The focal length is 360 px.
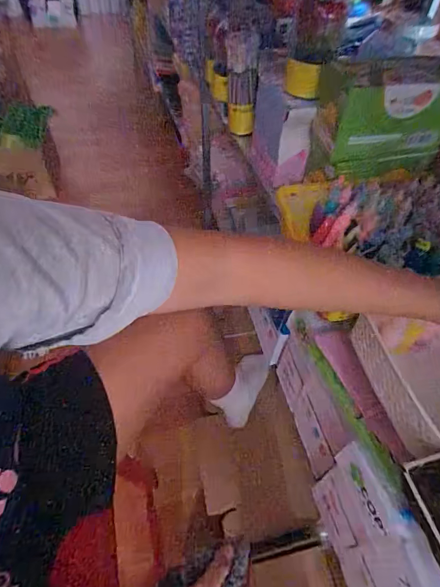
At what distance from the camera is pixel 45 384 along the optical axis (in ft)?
1.510

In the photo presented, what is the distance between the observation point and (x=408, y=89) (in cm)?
45.4

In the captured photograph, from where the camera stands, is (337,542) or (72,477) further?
(337,542)

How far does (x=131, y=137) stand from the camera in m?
1.174

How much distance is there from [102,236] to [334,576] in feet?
2.636

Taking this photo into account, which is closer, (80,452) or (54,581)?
(54,581)

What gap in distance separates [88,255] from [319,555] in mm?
797

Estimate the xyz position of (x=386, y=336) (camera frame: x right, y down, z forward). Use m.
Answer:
(0.197, 0.047, 0.426)

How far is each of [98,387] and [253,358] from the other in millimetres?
506

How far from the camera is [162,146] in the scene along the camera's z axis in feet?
3.895

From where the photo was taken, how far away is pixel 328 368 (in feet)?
1.699

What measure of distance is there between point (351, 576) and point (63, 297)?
60.3 centimetres

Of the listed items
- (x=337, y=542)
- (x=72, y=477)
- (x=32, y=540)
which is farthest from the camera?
(x=337, y=542)

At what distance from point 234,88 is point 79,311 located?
66.1 centimetres

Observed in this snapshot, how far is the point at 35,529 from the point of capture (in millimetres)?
417

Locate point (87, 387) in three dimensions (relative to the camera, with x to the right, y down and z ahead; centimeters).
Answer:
(-17.0, 11.8, 48.6)

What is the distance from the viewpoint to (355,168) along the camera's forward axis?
54.1 cm

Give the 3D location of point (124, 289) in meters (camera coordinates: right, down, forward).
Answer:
(-0.058, -0.004, 0.224)

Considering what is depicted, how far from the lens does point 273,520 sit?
80.4cm

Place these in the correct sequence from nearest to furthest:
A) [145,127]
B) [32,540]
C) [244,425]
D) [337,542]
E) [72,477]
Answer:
[32,540], [72,477], [337,542], [244,425], [145,127]

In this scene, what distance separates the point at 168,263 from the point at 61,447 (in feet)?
1.090

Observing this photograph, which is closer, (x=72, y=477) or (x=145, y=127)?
(x=72, y=477)

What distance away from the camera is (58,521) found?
0.437 m
